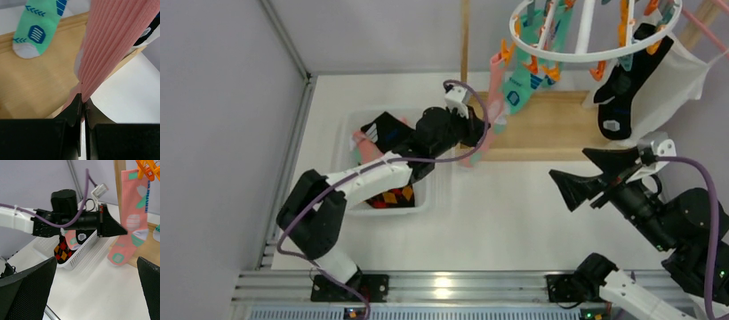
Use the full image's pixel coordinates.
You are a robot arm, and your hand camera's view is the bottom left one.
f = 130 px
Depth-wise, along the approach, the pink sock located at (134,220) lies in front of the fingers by 22.3 centimetres.
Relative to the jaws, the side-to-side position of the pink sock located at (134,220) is 11.1 centimetres to the right.
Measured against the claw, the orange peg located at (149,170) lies right.
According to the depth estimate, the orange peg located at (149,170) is 27.8 centimetres from the camera.
